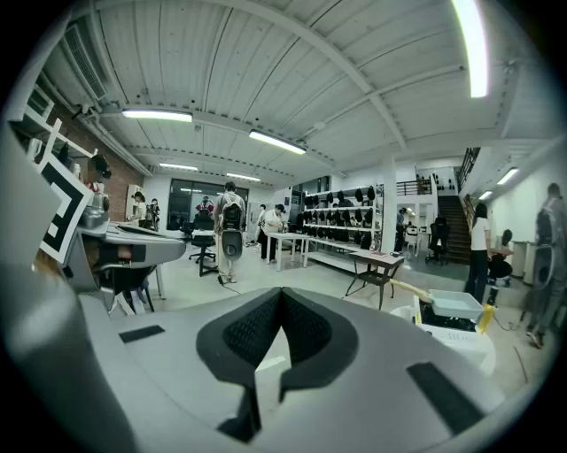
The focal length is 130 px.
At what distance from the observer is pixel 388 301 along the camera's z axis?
4.905 ft

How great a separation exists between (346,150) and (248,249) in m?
3.96

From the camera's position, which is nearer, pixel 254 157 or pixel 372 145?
pixel 372 145

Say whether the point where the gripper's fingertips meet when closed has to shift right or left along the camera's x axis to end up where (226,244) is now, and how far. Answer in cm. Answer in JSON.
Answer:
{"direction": "left", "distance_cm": 79.4}

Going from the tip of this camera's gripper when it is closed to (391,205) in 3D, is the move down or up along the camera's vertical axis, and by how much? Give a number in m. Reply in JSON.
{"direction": "up", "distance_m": 0.414}

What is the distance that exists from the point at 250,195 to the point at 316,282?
4.45 meters

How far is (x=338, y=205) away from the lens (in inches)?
112.96

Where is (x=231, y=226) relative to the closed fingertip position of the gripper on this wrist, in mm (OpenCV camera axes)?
(-754, -13, 1750)

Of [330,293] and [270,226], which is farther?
[270,226]

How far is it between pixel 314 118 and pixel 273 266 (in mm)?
3044

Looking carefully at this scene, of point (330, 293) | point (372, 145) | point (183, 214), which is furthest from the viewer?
point (183, 214)

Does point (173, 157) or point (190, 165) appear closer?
point (173, 157)

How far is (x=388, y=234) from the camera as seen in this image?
2.32 metres

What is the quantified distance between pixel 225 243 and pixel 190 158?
3301 millimetres

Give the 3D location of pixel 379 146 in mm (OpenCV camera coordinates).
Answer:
(2127, -1721, 2370)

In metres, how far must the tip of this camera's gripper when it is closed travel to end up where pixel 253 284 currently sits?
2.12

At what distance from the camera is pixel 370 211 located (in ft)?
7.23

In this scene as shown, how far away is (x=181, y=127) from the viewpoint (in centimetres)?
205.1

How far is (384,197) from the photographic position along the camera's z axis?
2.40 meters

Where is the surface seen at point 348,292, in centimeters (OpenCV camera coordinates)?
(99.9, 107.8, 182.8)

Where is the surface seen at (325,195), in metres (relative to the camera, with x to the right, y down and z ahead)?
(0.994, -0.681, 3.110)

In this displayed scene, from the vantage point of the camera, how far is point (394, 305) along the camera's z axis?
4.481 ft

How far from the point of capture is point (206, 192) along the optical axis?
4.89 meters

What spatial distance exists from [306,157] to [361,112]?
6.268 ft

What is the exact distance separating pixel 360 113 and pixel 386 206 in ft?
6.04

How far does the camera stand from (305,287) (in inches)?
79.35

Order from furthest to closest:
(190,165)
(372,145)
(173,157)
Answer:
(190,165) → (173,157) → (372,145)
